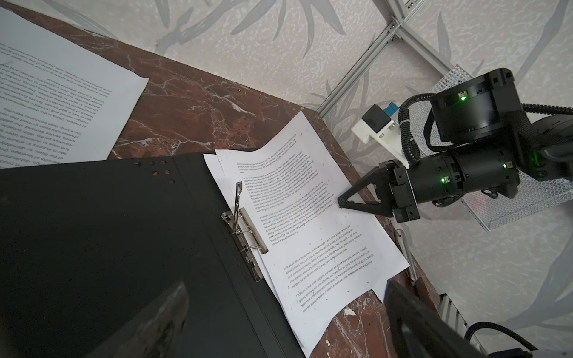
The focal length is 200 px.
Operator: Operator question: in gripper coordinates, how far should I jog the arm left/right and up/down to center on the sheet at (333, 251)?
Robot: Right by 4 in / down by 7 in.
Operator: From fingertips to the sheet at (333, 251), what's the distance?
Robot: 11 in.
